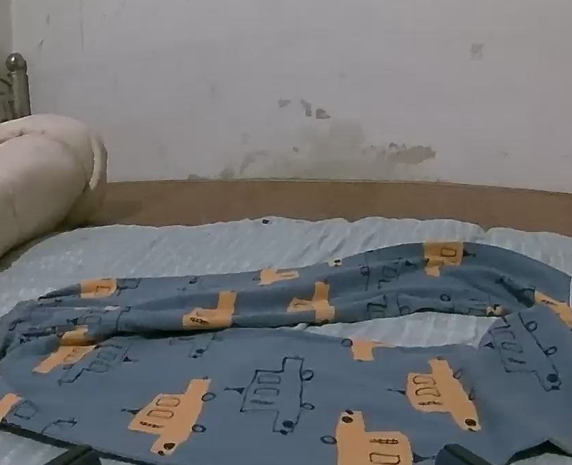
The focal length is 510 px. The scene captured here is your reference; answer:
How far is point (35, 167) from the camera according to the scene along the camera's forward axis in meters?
0.872

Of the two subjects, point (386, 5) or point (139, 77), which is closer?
point (386, 5)

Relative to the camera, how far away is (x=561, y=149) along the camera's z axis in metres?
1.343

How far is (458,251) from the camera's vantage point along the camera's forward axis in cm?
54.4

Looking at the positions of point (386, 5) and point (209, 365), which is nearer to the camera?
point (209, 365)

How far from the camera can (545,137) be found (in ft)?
4.441

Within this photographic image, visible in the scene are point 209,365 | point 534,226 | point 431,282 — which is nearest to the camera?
point 209,365

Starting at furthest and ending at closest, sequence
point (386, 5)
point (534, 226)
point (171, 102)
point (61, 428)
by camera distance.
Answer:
point (171, 102) > point (386, 5) > point (534, 226) > point (61, 428)

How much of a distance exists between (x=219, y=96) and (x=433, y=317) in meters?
1.348

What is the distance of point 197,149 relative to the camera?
1710 millimetres

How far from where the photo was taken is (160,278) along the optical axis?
58.0 cm

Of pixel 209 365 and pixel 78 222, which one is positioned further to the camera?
pixel 78 222

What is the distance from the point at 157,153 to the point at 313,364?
152.1cm

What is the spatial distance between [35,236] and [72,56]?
3.865 ft

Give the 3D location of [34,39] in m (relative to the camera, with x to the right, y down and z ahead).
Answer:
(-0.980, -0.814, 1.791)

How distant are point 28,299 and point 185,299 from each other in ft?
0.678

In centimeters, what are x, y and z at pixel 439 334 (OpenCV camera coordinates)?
(12.8, 8.1, 40.8)

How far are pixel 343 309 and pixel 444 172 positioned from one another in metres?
1.141

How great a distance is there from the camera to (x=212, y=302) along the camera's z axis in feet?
1.525

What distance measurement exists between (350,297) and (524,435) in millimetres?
254

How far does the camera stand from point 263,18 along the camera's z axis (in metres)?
1.526

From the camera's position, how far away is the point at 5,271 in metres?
0.701

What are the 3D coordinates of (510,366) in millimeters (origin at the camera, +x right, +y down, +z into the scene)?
(150, 84, 311)
